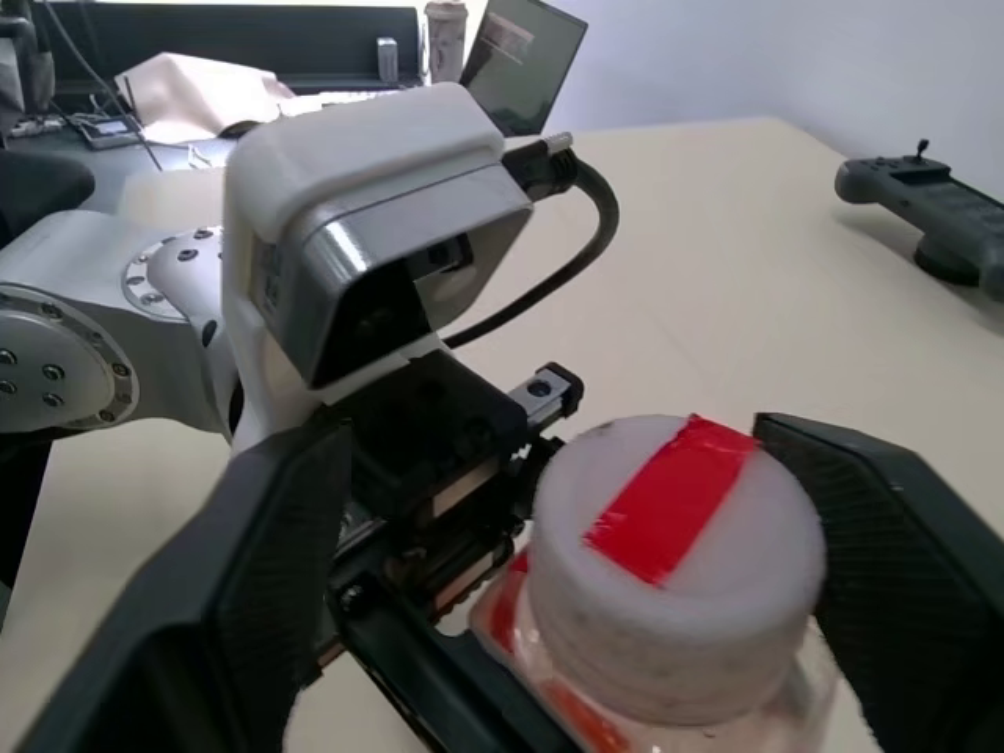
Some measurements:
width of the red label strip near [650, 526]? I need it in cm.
1.1 cm
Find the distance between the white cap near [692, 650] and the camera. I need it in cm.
7.3 cm
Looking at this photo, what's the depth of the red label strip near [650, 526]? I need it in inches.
3.3 in
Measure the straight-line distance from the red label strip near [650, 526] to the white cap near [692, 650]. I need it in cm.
1.6 cm
